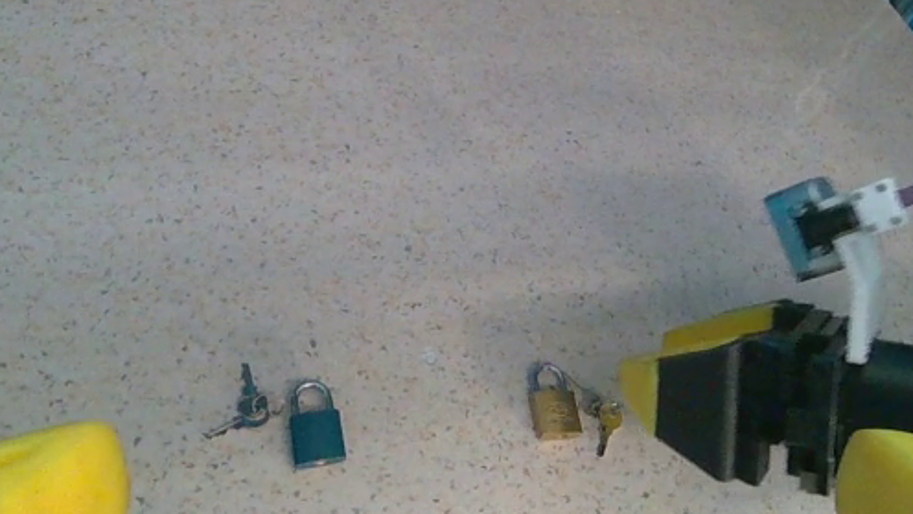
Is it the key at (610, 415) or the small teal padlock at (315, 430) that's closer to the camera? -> the small teal padlock
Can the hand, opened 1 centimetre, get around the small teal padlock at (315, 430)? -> nope
